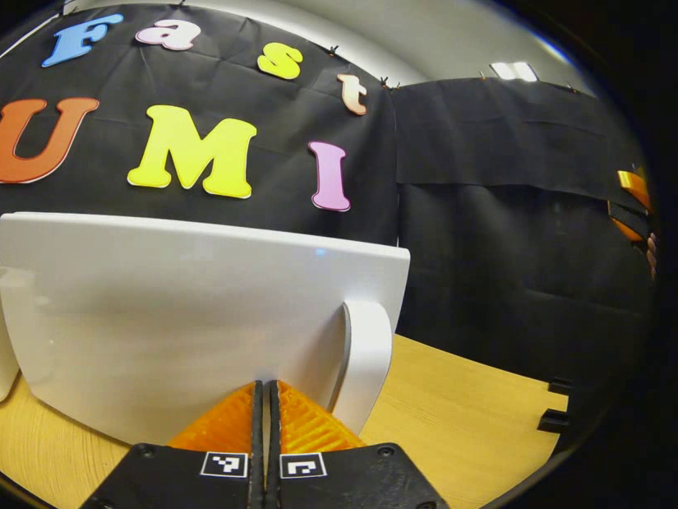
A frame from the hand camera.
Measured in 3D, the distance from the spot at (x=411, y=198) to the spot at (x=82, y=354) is 1154mm.
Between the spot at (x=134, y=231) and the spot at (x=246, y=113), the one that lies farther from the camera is the spot at (x=246, y=113).
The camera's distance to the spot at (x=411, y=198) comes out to 1087mm.
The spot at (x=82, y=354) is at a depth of 81mm.
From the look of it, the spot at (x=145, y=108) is 420mm from the camera.
